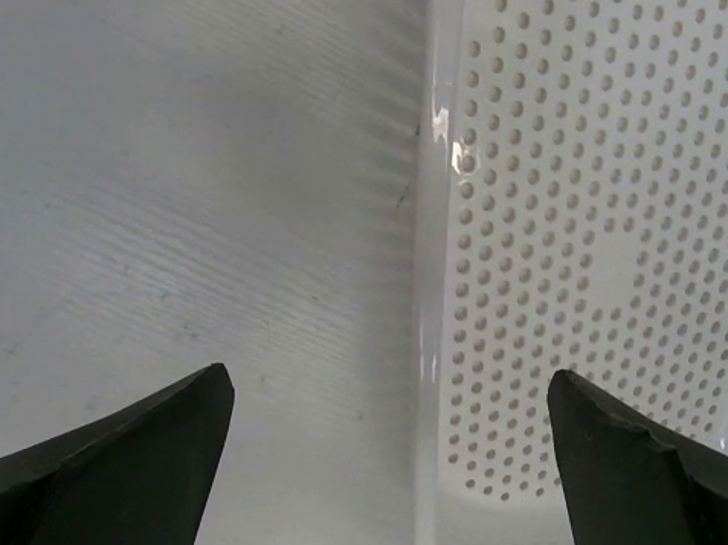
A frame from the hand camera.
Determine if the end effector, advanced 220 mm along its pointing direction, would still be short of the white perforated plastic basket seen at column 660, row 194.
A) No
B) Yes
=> A)
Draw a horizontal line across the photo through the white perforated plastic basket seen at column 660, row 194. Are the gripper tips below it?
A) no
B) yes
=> B)
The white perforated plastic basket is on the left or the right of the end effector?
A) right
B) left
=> A)
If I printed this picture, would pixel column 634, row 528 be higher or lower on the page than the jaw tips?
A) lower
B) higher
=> A)
